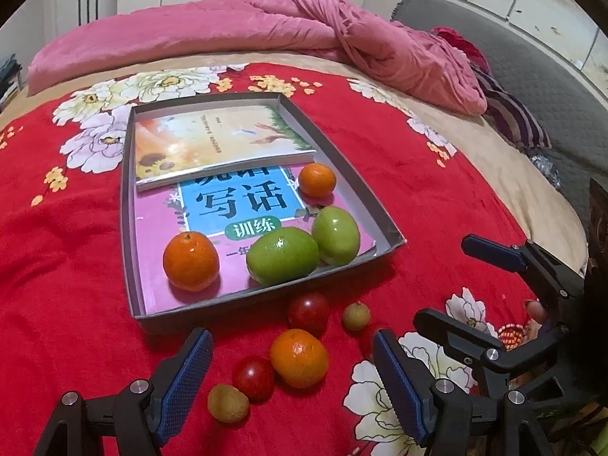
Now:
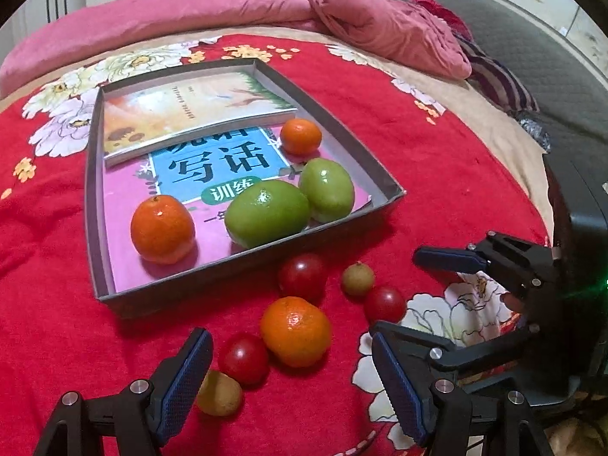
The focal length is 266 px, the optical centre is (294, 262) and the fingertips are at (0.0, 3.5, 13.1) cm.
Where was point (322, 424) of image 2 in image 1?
[313, 438]
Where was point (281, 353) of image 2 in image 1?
[285, 376]
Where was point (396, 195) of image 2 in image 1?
[398, 243]
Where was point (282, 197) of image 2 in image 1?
[296, 244]
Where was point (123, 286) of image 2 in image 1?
[154, 307]
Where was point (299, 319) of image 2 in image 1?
[302, 349]
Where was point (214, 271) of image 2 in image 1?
[234, 302]
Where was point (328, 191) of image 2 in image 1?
[337, 239]
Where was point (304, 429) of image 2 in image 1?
[298, 441]
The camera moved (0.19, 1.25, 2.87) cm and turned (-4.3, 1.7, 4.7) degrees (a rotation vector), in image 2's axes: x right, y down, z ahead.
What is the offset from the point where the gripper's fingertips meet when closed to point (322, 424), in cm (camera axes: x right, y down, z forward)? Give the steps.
Same point in image 1: (313, 438)
Lens distortion: too large to triangulate
Depth ≈ 13.9 cm
Right of the camera ≈ 1.7 cm
Down from the camera ≈ 9.9 cm
From the fingertips = (right, down, depth) - fingertips = (1.7, 9.9, 13.9) - (0.0, 3.5, 13.1) = (1.7, 6.4, 0.8) cm
Would the fingertips close on that exact spot? no
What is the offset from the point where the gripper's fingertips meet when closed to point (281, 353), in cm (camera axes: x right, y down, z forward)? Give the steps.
Same point in image 1: (285, 376)
Lens distortion: small
With the camera's turn undone = (285, 376) rotated by (4.3, -1.7, -4.7) degrees = (286, 354)
Disparity in x = 286 - 281 = 5 px, too small to triangulate
Depth ≈ 13.8 cm
Right of the camera ≈ -0.7 cm
Down from the camera ≈ 5.0 cm
From the fingertips = (right, down, depth) - fingertips = (-0.7, 5.0, 13.8) - (0.0, 3.5, 13.1) = (-0.7, 1.5, 0.7) cm
Would the fingertips close on that exact spot? maybe
